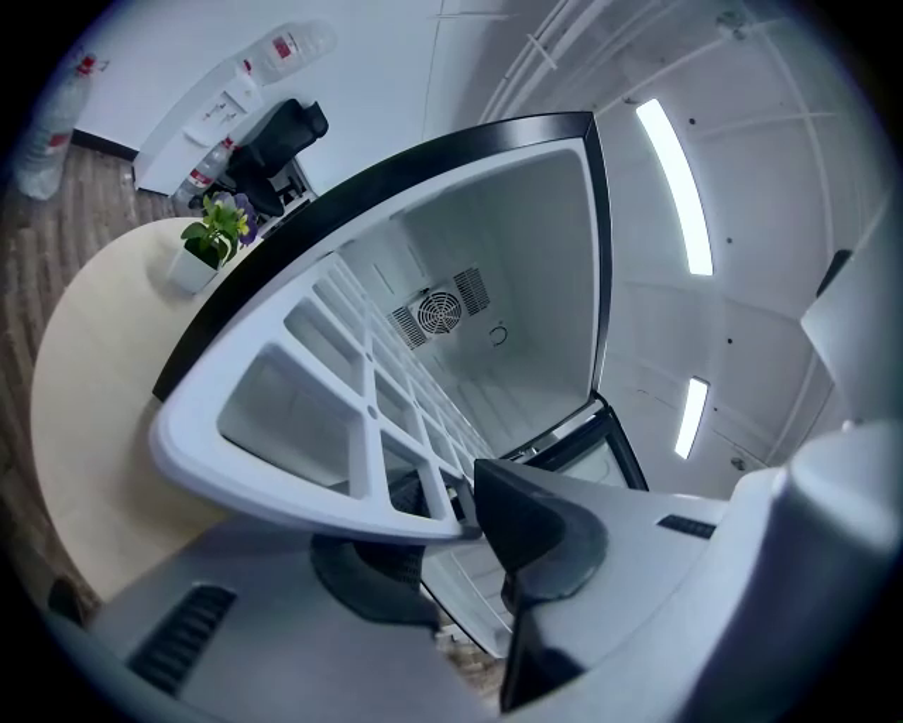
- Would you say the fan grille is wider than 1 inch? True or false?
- true
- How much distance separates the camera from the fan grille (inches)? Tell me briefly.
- The depth of the fan grille is 14.8 inches.
